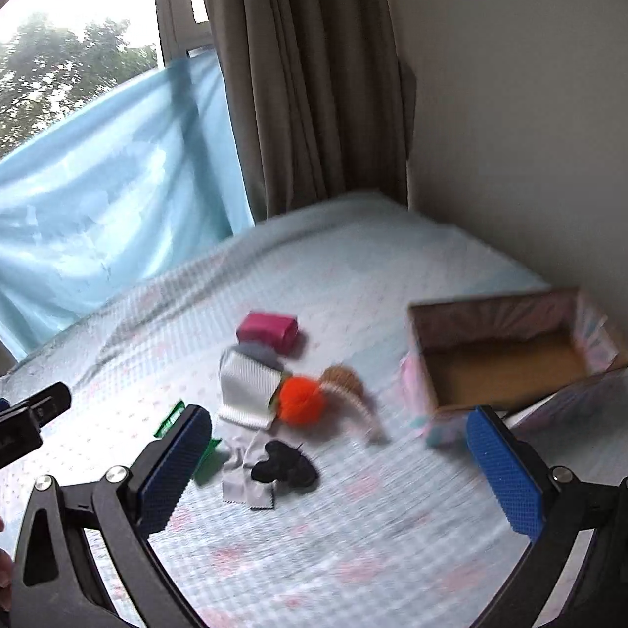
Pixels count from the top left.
Question: Given the location of the pink box near x=274, y=330, what camera-frame translation (left/right, up/down, forward/back) would bring the orange fluffy ball near x=301, y=401 to it?
[a] left 2.3 in; up 3.5 in; forward 4.6 in
[b] right 2.3 in; down 3.5 in; forward 4.6 in
[c] left 2.3 in; down 3.5 in; forward 4.6 in
[d] right 2.3 in; up 3.5 in; forward 4.6 in
Answer: [a] left 2.3 in; up 3.5 in; forward 4.6 in

Question: Quick one: the orange fluffy ball narrower than 1 in?
[a] No
[b] Yes
Answer: [a] No

